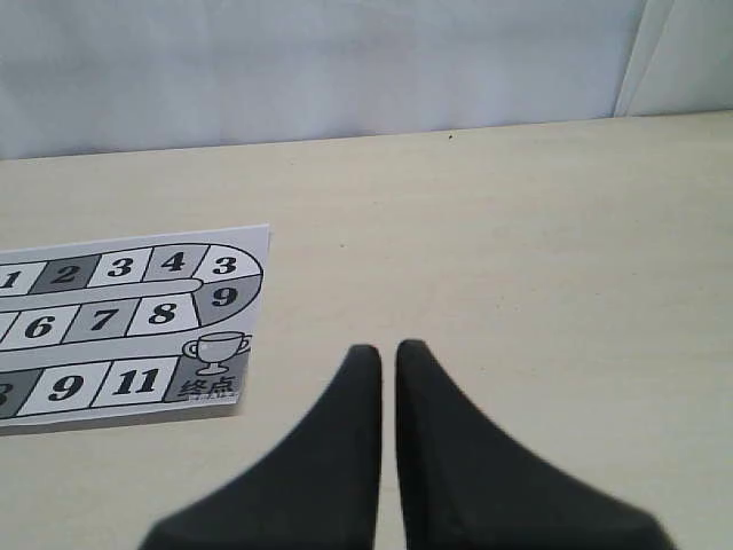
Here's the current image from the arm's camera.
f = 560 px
3D dist the board at x=127, y=332 to the surface at x=711, y=315: 16.3 in
3D dist the surface at x=451, y=243 to the surface at x=339, y=48: 10.9 in
3D dist the surface at x=196, y=397 to the surface at x=144, y=151: 16.7 in
3D dist the surface at x=546, y=210 to the surface at x=305, y=481: 19.2 in
nearest to cam (the surface at x=196, y=397|the board at x=127, y=332): the surface at x=196, y=397
